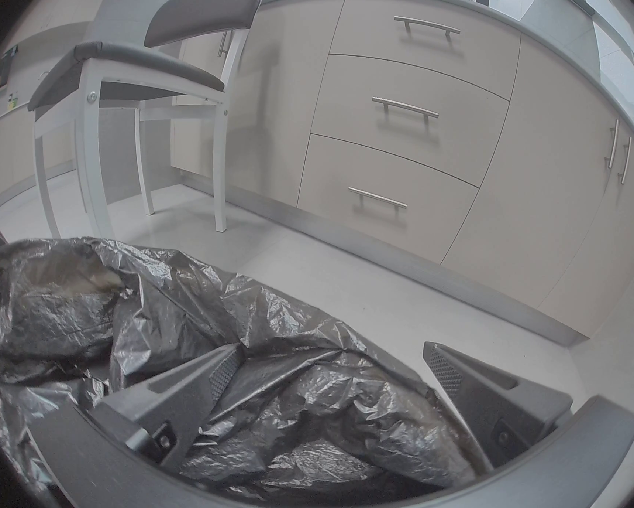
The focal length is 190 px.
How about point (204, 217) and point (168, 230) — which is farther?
point (204, 217)

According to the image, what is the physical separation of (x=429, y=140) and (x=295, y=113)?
36.2cm

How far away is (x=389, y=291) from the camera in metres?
0.511

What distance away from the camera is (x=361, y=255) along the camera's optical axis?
632mm

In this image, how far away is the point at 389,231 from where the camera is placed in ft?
1.612

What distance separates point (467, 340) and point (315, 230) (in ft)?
1.892

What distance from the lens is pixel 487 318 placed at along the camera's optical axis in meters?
0.468

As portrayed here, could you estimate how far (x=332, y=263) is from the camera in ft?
1.880

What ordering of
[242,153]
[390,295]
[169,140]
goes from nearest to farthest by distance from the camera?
[390,295]
[242,153]
[169,140]

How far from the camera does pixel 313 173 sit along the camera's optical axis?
1.692 feet

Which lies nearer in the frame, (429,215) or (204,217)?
(429,215)

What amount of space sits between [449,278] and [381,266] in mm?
223

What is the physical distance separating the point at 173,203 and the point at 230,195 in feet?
0.861

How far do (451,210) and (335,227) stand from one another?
353 millimetres

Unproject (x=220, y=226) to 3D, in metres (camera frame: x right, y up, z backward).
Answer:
(-0.317, 0.089, -0.588)

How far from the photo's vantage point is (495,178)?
310 mm

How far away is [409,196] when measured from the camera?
1.407 feet

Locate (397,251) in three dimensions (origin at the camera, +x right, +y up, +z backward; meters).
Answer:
(0.250, 0.007, -0.561)

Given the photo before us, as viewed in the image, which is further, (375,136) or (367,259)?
(367,259)

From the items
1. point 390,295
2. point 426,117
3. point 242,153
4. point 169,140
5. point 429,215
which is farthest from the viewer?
point 169,140

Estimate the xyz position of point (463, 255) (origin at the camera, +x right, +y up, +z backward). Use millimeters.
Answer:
(382, -5, -419)

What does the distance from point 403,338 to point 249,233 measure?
550mm

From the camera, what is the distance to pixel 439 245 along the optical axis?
44.1 centimetres
